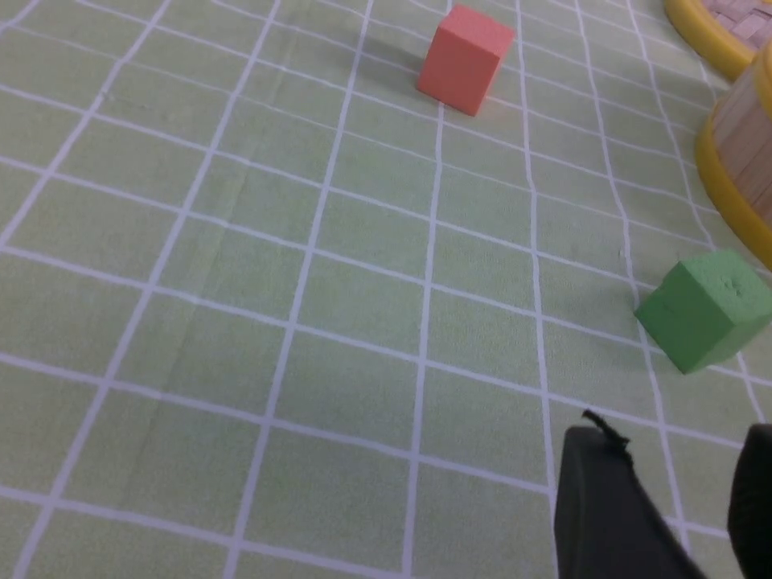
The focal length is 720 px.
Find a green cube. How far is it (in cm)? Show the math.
Position in the image: (709, 310)
Opposite edges: (663, 349), (751, 267)
Size in the image = sqrt((751 - 663)**2 + (349 - 267)**2) = 120 px
Actual size ~ 4.9 cm
Depth = focal length * actual size / size in the image = 720 * 4.9 / 120 = 29.4 cm
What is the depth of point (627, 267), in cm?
33.6
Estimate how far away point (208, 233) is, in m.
0.27
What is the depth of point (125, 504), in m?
0.19
